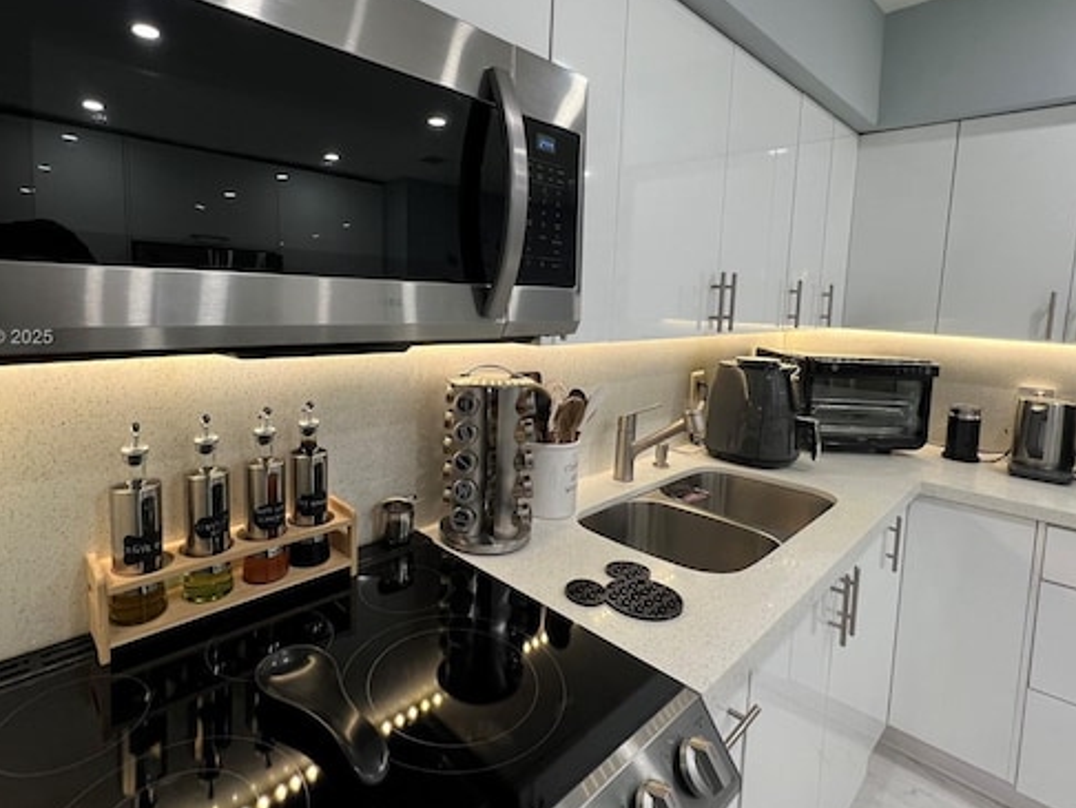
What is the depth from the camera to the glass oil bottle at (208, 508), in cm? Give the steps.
Opposite edges: (208, 413), (207, 602)
Physical size across the line of sight ≈ 27.2 cm
Size in the image = sqrt((208 - 207)^2 + (602 - 413)^2) = 189 px
Focal length ≈ 580 px
Depth = focal length * physical size / size in the image = 580 * 27.2 / 189 = 83.5 cm
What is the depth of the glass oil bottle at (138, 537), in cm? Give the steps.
Opposite edges: (138, 422), (136, 626)
Physical size across the line of sight ≈ 27.1 cm
Size in the image = sqrt((138 - 136)^2 + (626 - 422)^2) = 204 px
Depth = focal length * physical size / size in the image = 580 * 27.1 / 204 = 77.0 cm
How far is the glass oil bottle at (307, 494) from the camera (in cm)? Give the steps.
Opposite edges: (308, 401), (310, 567)
Physical size across the line of sight ≈ 27.1 cm
Size in the image = sqrt((310 - 308)^2 + (567 - 401)^2) = 166 px
Depth = focal length * physical size / size in the image = 580 * 27.1 / 166 = 94.7 cm
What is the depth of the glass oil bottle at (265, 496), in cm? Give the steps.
Opposite edges: (265, 405), (265, 585)
Physical size across the line of sight ≈ 27.5 cm
Size in the image = 585 - 405 = 180 px
Depth = focal length * physical size / size in the image = 580 * 27.5 / 180 = 88.6 cm
